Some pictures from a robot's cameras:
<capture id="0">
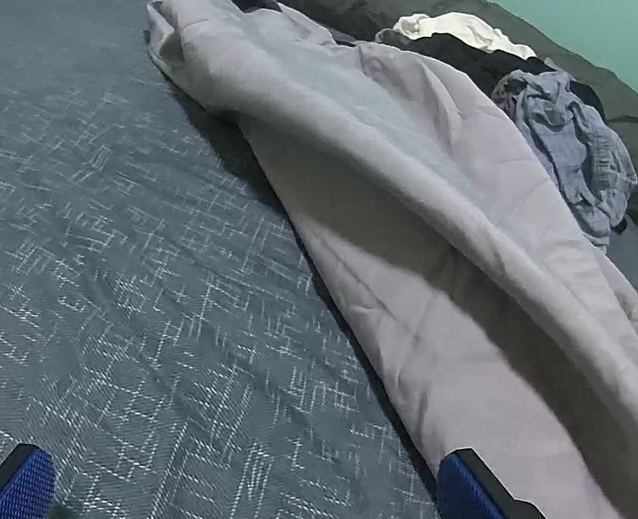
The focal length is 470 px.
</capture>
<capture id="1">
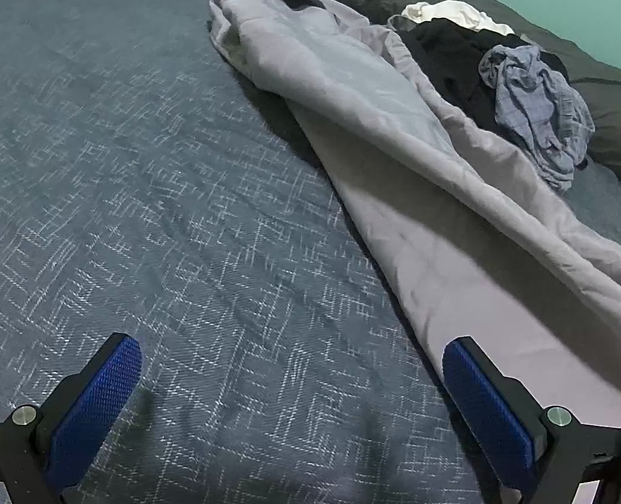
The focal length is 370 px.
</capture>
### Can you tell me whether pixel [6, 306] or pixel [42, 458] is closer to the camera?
pixel [42, 458]

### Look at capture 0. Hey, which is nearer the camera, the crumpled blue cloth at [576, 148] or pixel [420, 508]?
pixel [420, 508]

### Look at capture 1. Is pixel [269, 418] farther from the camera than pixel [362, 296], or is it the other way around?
pixel [362, 296]

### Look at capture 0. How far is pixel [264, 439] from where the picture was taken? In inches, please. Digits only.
7.3

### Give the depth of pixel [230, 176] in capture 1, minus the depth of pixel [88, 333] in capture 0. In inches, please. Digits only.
3.2

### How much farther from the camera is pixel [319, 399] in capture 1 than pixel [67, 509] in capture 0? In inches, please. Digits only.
2.3

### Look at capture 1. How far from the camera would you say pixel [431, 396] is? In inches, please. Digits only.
8.2

